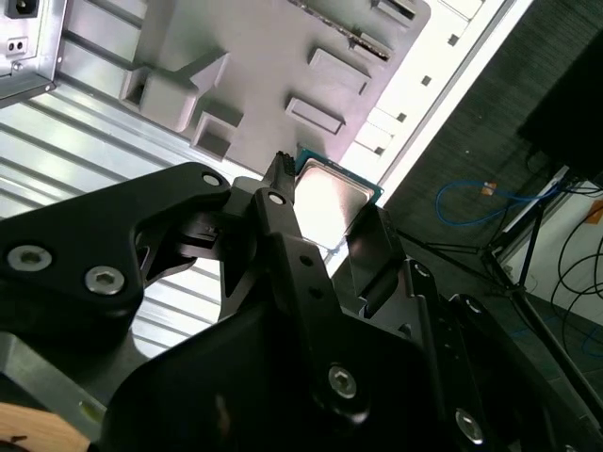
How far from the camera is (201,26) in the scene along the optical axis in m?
0.324

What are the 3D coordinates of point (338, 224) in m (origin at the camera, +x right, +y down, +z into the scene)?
(0.016, 0.001, 0.158)

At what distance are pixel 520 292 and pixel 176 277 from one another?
3.476 ft

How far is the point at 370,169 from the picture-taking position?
1.317ft

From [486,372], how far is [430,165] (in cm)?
130.1

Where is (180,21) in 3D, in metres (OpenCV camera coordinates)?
(-0.104, -0.176, 0.322)

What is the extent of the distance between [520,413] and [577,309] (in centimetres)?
178.8

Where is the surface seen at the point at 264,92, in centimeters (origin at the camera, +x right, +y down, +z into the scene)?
(-3.4, -12.3, 35.3)

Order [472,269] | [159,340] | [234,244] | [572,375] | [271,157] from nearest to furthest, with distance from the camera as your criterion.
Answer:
[234,244], [271,157], [159,340], [572,375], [472,269]

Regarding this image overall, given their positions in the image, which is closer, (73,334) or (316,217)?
(73,334)

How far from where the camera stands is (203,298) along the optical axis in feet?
1.639

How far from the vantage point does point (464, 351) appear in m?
0.089

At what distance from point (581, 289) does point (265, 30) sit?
163.6 centimetres

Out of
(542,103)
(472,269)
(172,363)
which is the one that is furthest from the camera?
(472,269)

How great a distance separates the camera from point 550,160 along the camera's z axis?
129.3 cm

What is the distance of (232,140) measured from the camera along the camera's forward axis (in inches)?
14.85

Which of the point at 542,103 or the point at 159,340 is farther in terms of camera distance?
the point at 542,103

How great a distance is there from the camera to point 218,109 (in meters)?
0.348

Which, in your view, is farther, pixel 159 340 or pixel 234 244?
pixel 159 340

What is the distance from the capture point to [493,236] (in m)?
1.373

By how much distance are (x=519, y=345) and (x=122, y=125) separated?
6.596 feet

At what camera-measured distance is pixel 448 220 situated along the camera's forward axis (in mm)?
1431

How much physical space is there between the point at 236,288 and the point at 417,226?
1.425 metres
